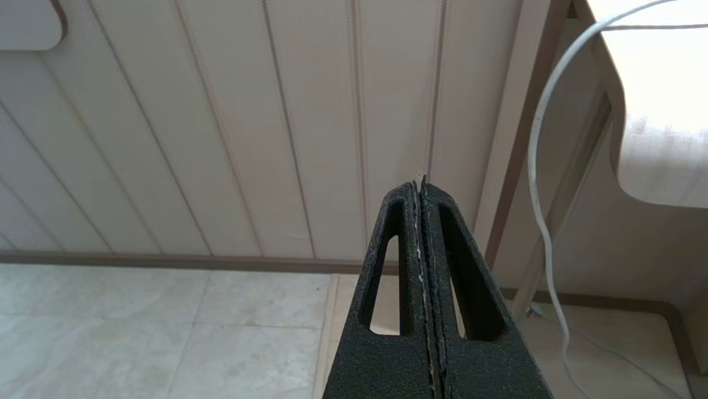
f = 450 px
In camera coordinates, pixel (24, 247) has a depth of 41.7 inches.
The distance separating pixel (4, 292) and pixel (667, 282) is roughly 57.1 inches.
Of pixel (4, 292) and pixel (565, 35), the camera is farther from pixel (4, 292).
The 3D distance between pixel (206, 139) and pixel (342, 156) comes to 9.2 inches.
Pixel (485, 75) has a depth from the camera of 25.8 inches.
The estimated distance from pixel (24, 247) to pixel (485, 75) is 41.9 inches.
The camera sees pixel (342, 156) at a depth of 31.3 inches.
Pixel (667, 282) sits 34.9 inches from the camera.
